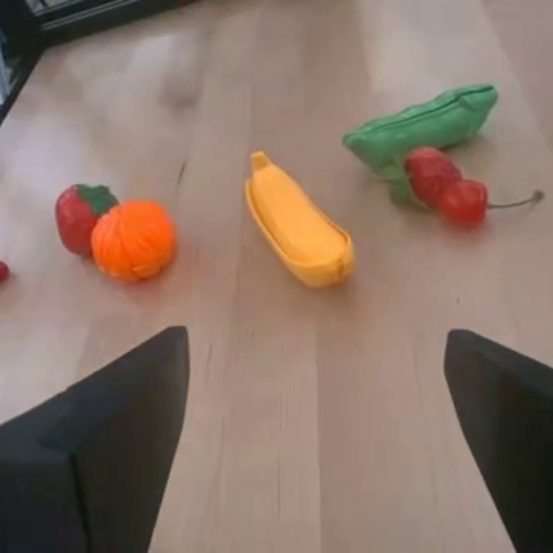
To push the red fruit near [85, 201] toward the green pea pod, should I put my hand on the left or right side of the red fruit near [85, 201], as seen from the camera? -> left
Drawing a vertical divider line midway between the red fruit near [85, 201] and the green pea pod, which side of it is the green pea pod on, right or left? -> right
